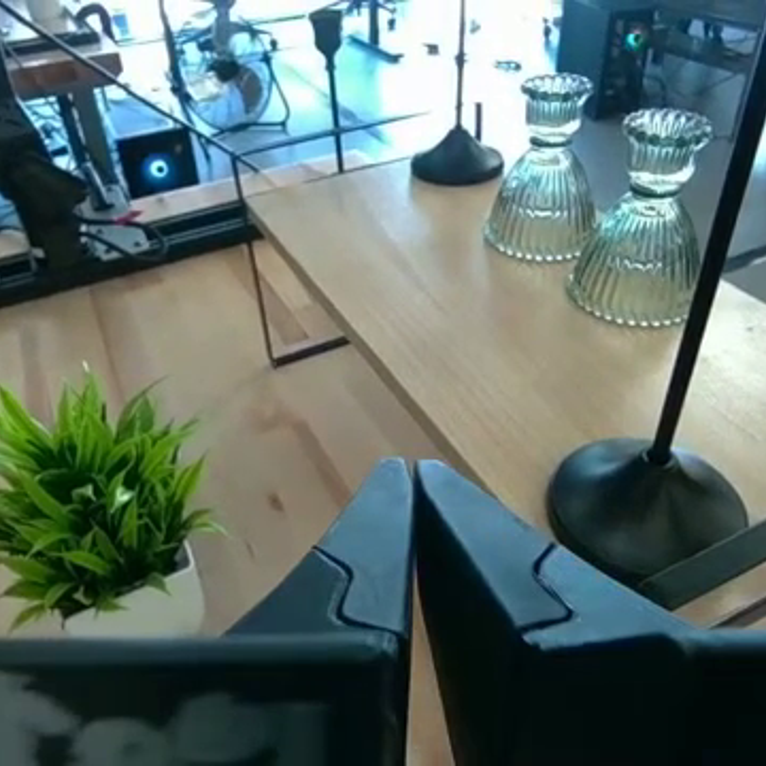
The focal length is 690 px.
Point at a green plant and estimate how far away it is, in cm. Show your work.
Location: (86, 522)
Opposite edges: (57, 412), (94, 606)
Size in pixels = √((94 − 57)² + (606 − 412)²) = 197 px
Real size ≈ 8.9 cm
Depth = focal length × real size ÷ size in pixels = 690 × 8.9 ÷ 197 = 31.2 cm
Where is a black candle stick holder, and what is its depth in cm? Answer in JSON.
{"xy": [458, 162], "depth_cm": 49.3}
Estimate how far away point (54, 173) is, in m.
0.640
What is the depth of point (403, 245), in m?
0.425
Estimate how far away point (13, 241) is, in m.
0.776
